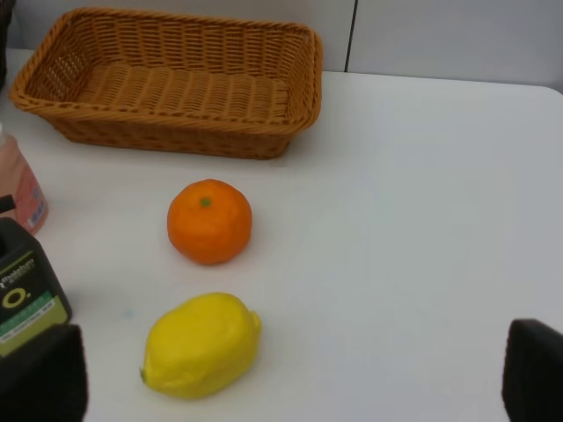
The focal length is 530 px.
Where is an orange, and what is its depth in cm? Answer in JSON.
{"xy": [209, 214], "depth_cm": 43.8}
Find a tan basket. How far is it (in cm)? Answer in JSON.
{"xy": [118, 78], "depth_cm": 63.2}
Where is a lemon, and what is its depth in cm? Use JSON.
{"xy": [202, 345], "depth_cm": 35.5}
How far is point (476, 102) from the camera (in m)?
0.66
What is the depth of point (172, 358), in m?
0.35
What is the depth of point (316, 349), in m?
0.41
